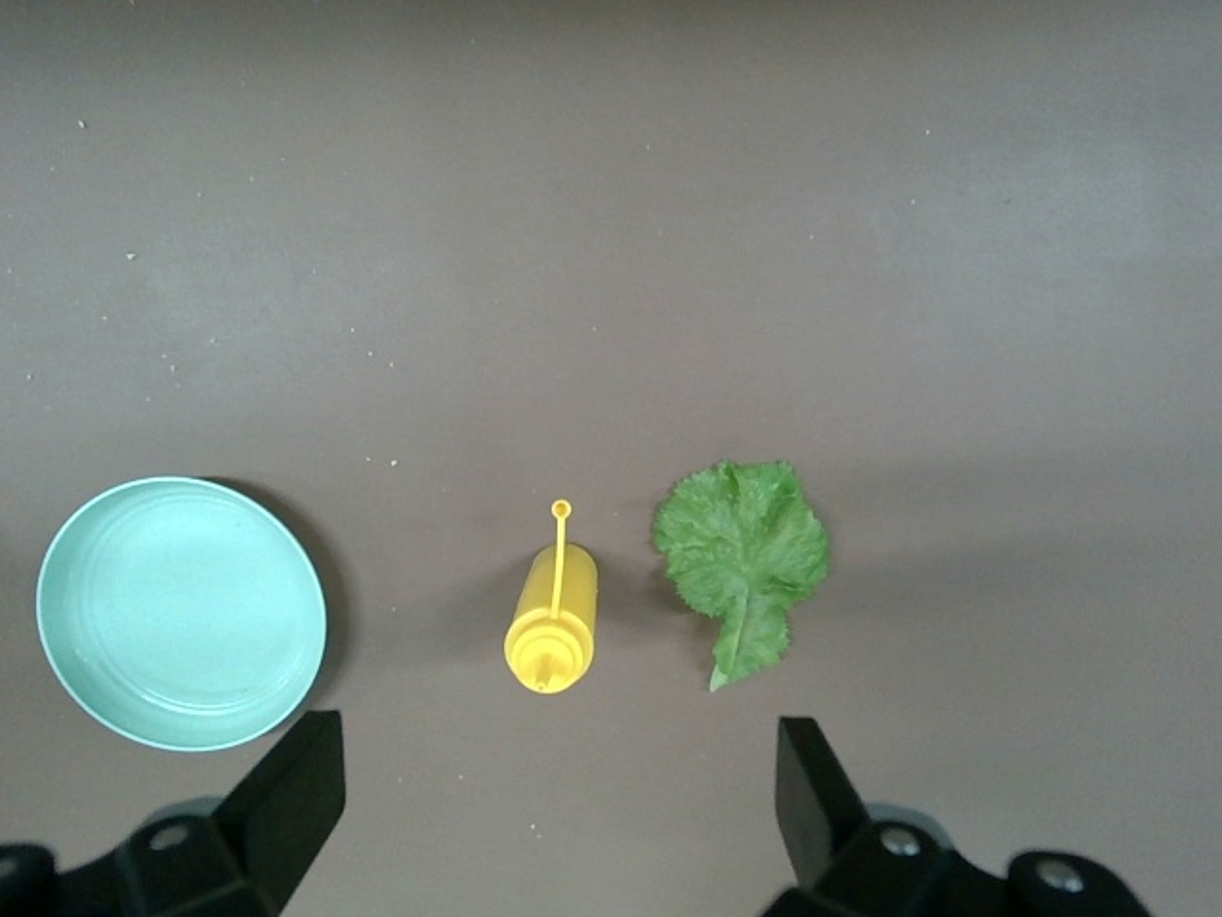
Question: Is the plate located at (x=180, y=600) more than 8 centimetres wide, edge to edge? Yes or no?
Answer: Yes.

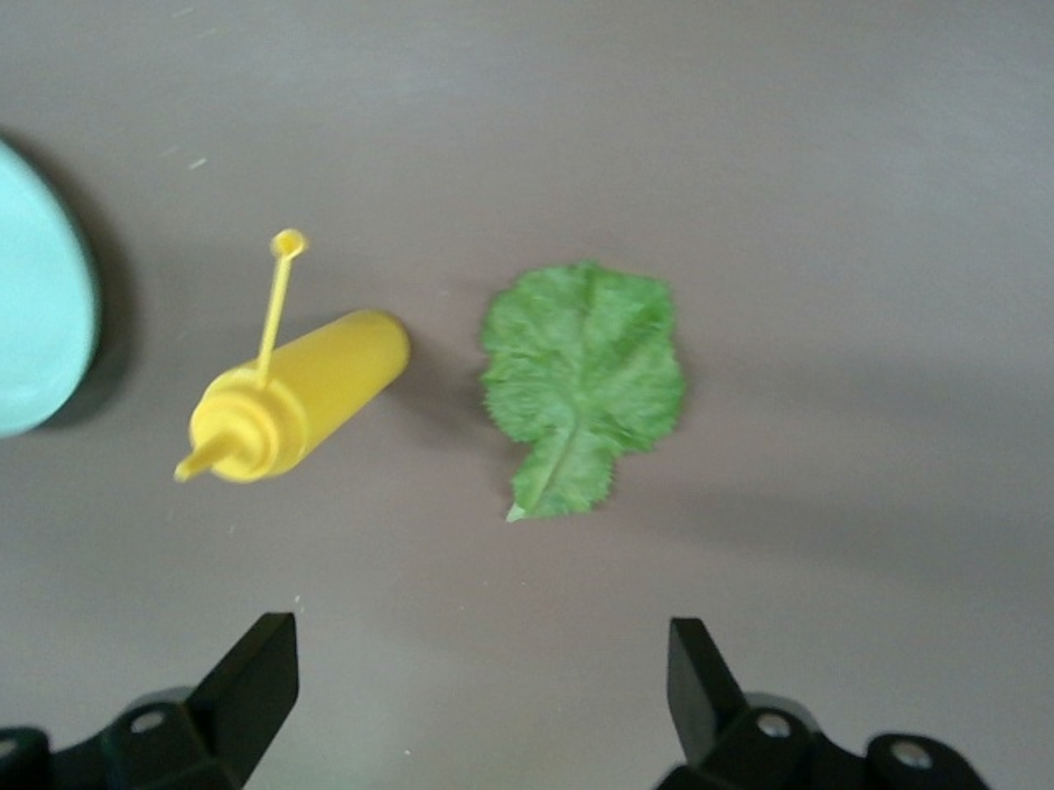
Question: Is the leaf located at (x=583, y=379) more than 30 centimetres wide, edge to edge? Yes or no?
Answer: No.

